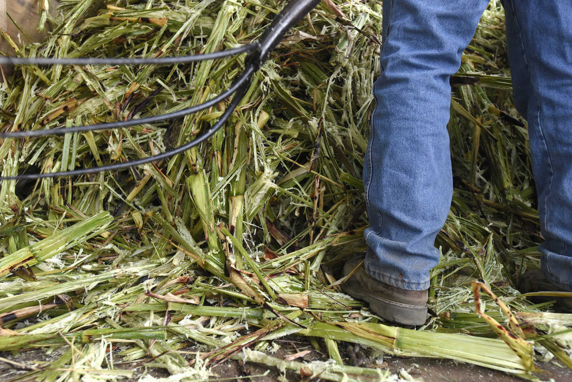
what is distance of the brown leather work boot at pixel [385, 296] to the camera
approx. 78.2 cm
what is distance of the boot sole at pixel [392, 309] to the camera
approx. 76.4 cm
what is distance of the cuffed jean hem at pixel [389, 274] to the camera
approx. 77.1 cm
